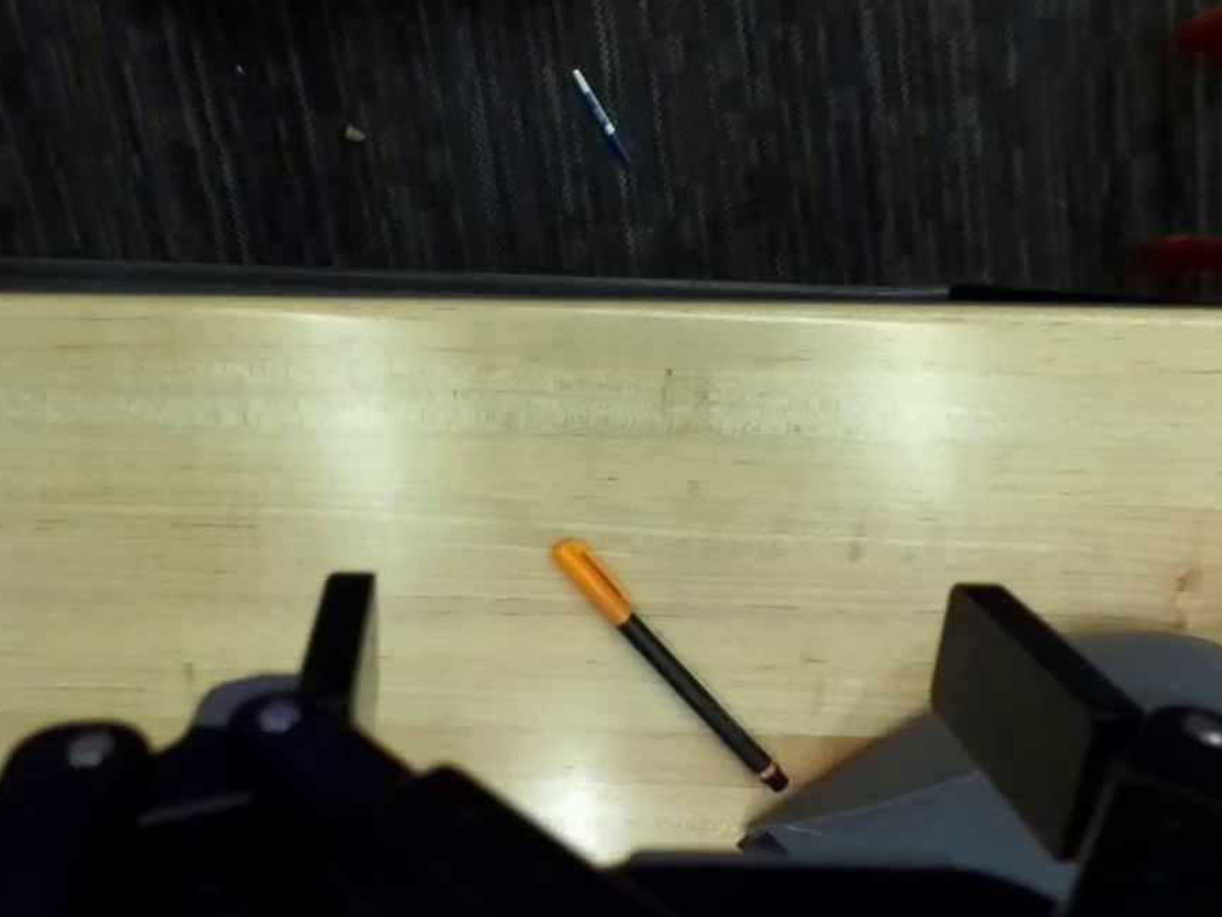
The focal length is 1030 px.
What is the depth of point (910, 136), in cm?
119.1
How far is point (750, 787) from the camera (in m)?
0.46
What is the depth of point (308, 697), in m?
0.12
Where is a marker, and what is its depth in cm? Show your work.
Location: (673, 671)
Opposite edges: (558, 540), (778, 793)
Size in the image = √((778 − 558)² + (793 − 540)²) = 335 px
True size ≈ 14.7 cm
Depth = focal length × true size / size in the image = 1030 × 14.7 / 335 = 45.2 cm
